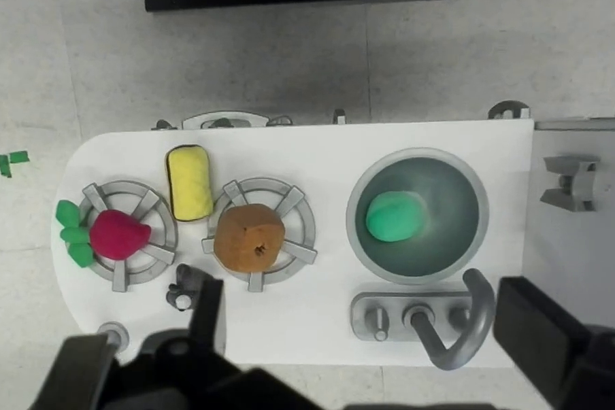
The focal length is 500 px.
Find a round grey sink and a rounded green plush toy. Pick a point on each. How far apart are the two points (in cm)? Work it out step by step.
Round grey sink: pixel (454, 221), depth ≈ 59.7 cm
Rounded green plush toy: pixel (394, 215), depth ≈ 59.3 cm
Gap in the image plane ≈ 7.3 cm
Depth gap = 59.7 - 59.3 = 0.4 cm
Straight-line distance = √(gap in the image plane² + depth gap²) = √(7.3² + 0.4²) = 7.3 cm
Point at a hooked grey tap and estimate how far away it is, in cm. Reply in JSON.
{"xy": [477, 336], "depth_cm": 39.0}
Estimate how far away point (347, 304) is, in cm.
63.0
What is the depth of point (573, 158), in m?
0.47
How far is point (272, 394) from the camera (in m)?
0.09
